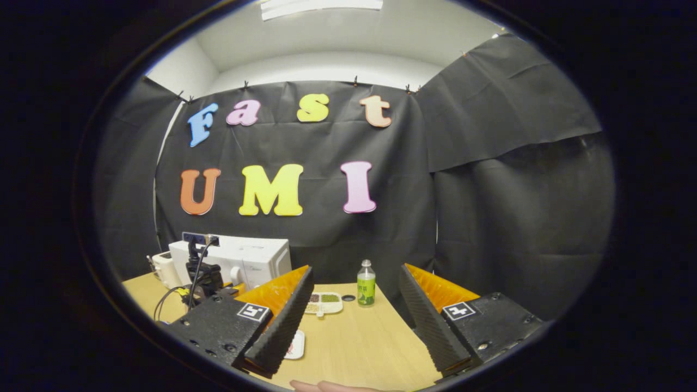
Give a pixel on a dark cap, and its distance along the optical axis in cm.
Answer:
(348, 298), 63.2 cm

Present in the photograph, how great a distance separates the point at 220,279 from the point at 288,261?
42.7cm

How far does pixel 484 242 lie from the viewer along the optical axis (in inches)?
22.31

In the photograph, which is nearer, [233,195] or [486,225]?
[486,225]

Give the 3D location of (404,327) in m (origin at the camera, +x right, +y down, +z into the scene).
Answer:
(0.178, 0.467, 0.399)

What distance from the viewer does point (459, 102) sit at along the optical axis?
25.83 inches

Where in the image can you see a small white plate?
(297, 344)

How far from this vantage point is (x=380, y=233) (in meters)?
0.94

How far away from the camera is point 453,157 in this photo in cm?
76.0

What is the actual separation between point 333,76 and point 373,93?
0.35 m

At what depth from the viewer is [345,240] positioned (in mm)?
904

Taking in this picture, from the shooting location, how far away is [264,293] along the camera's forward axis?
90mm

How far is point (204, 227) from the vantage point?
740 mm

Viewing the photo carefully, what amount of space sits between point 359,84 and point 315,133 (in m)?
0.61

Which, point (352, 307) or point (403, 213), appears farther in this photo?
point (403, 213)

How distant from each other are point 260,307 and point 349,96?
1.29 m

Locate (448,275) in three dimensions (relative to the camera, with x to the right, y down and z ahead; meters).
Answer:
(0.547, 0.469, 0.769)

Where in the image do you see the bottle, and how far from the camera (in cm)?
(366,283), 55.1 cm

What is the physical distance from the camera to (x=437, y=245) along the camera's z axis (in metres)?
0.92

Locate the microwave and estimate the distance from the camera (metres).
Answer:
(255, 258), 0.444 metres

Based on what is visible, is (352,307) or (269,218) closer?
(352,307)
